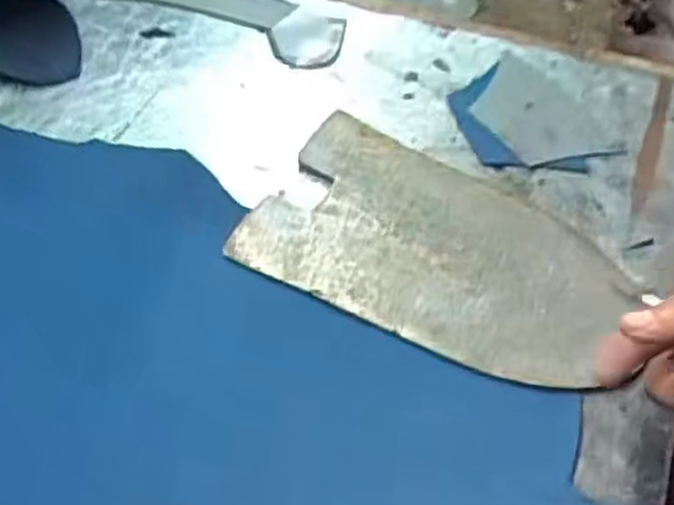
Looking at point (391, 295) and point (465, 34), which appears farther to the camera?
point (465, 34)

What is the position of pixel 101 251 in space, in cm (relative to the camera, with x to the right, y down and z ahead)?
(-15.7, 0.0, 53.7)

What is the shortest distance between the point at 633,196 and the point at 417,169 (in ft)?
0.500

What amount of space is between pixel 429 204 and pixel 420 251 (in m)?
0.043

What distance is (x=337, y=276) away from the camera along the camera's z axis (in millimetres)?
528

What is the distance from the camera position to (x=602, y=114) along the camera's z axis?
62.4 centimetres

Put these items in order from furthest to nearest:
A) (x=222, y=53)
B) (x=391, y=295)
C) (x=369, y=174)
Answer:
1. (x=222, y=53)
2. (x=369, y=174)
3. (x=391, y=295)

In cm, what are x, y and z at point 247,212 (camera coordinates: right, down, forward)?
(-6.1, -2.8, 56.0)

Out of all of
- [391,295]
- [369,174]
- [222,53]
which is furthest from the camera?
[222,53]

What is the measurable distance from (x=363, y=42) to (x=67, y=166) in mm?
257

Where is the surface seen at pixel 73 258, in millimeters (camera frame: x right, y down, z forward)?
(-175, 4, 537)

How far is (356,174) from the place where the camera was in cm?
57.8

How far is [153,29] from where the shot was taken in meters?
0.670

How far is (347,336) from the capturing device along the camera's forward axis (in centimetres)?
51.1

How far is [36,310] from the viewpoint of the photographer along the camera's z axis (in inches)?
20.76

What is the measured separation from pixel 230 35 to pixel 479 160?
9.15 inches

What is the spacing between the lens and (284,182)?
578 mm

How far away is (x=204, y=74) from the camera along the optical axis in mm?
641

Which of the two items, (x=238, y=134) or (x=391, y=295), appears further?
(x=238, y=134)

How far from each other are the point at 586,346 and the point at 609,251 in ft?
0.250

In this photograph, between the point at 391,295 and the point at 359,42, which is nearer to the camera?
the point at 391,295

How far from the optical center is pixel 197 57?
0.654 meters
